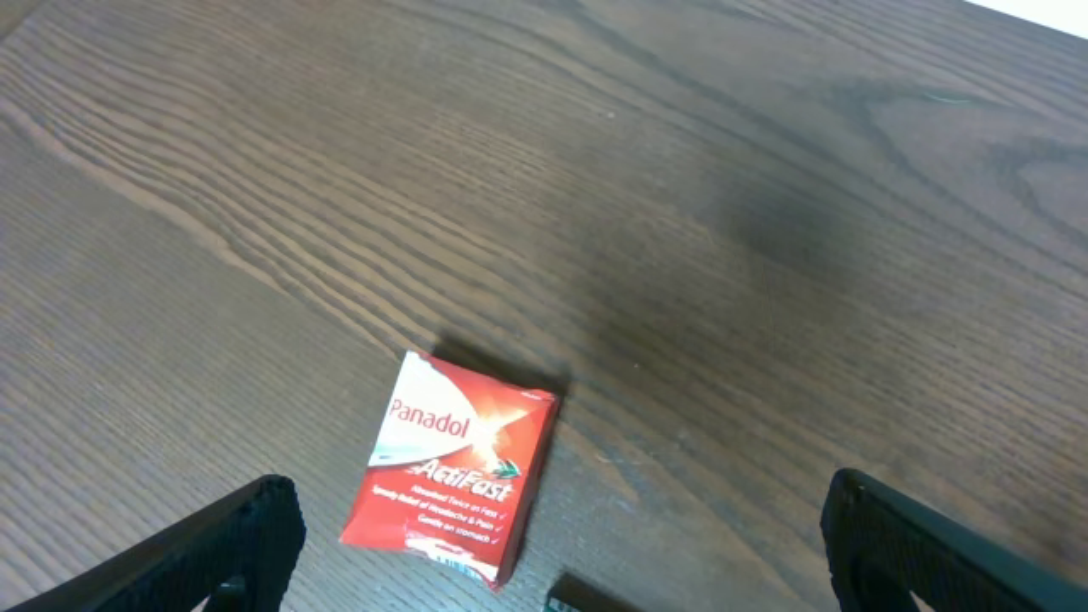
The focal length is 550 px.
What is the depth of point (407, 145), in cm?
32.6
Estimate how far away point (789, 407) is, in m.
0.263
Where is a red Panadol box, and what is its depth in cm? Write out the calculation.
Pixel: (444, 500)
Edges: (426, 555), (481, 374)
Apparent span = √((481 - 426)² + (555 - 374)²) = 189 px
Actual span ≈ 7.7 cm
Distance = focal length × actual span / apparent span = 550 × 7.7 / 189 = 22.4 cm
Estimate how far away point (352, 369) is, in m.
0.285
